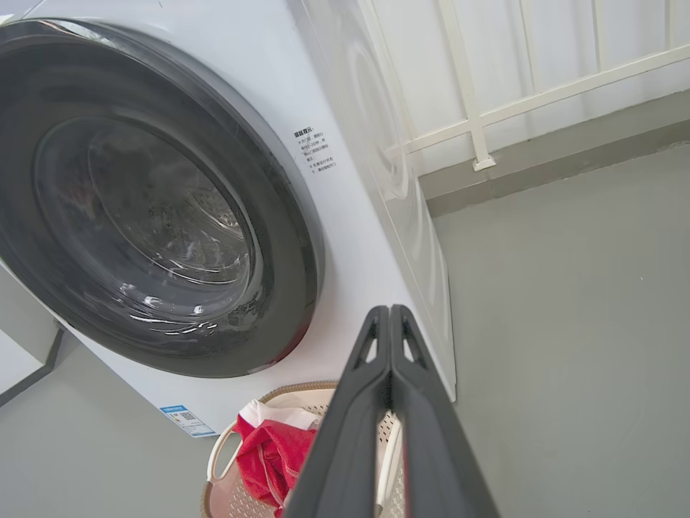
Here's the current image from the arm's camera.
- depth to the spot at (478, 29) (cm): 110
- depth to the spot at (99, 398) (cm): 118
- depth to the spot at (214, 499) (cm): 48
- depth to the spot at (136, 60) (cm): 33
